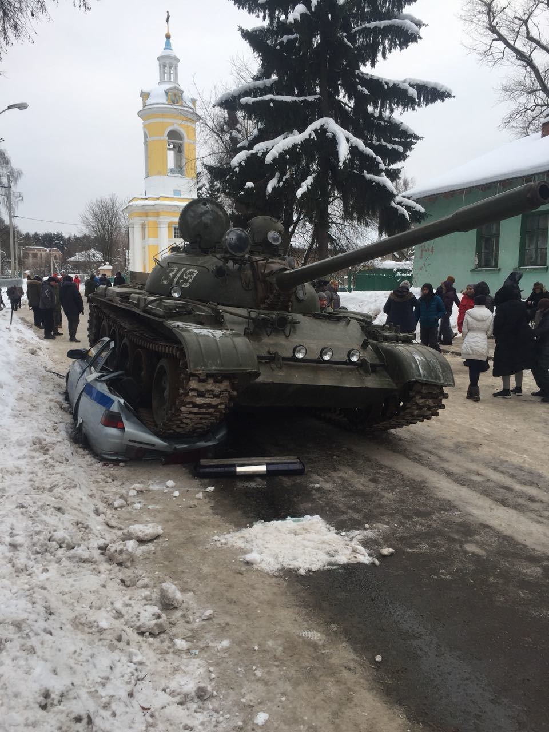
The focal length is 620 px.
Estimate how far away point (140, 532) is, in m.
4.547
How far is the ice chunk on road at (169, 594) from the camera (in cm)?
362.1
